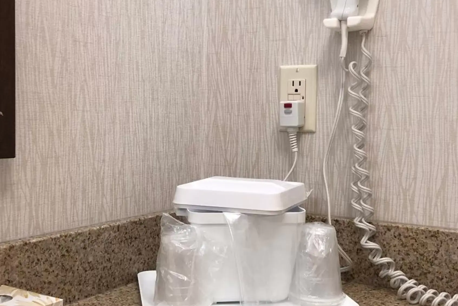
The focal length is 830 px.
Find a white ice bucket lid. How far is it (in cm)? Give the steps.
Position in the image: (239, 196)
Endpoints: (174, 194), (305, 196)
Size in pixels = sqrt((305 - 174)^2 + (196 - 194)^2) = 131 px
Actual size: about 17.3 cm
Distance from the camera = focal length * actual size / size in pixels = 830 * 17.3 / 131 = 109.6 cm
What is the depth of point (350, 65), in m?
1.246
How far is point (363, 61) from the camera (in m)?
1.247
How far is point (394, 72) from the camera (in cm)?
123.0
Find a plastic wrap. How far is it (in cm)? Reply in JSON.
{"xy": [186, 268], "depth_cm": 106.9}
